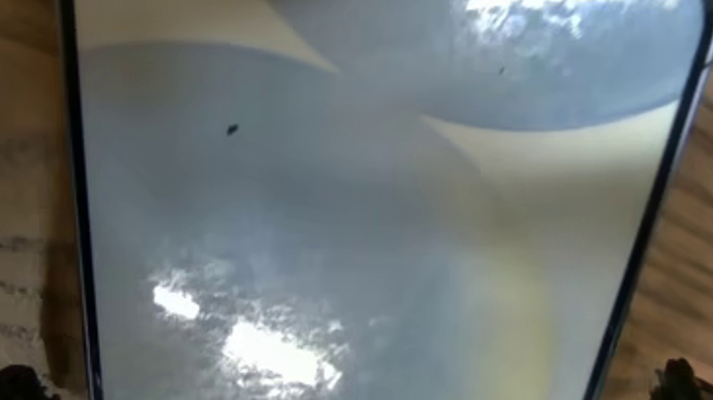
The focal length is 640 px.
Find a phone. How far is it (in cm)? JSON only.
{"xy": [383, 90], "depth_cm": 7.4}
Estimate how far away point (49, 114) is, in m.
0.084
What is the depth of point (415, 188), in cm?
8.0
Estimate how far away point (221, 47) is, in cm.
7.2
